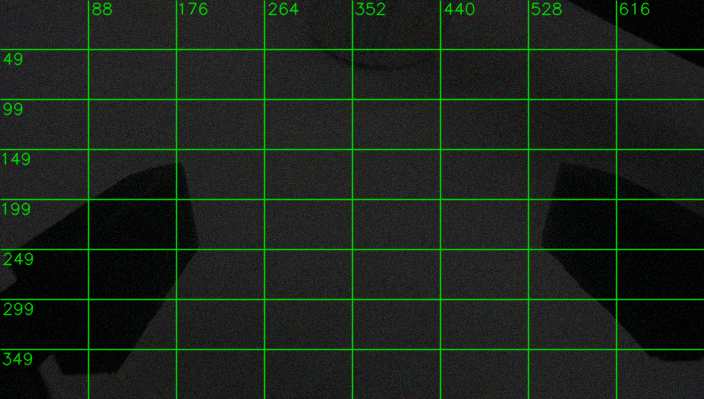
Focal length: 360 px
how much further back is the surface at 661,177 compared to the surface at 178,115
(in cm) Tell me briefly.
6.0 cm, approximately.
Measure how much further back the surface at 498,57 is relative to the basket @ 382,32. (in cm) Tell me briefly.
Looks like 9.3 cm.
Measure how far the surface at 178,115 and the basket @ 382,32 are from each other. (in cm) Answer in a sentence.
They're about 16.6 cm apart.
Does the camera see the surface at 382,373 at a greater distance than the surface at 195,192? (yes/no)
no
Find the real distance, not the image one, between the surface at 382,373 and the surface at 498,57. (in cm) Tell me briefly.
Best guess: 34.8 cm.
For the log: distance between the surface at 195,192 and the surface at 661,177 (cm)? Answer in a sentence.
I'd say 34.9 cm.
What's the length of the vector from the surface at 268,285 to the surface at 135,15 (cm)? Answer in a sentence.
I get 27.3 cm.
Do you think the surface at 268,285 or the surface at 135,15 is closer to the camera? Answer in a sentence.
I'd say the surface at 268,285.
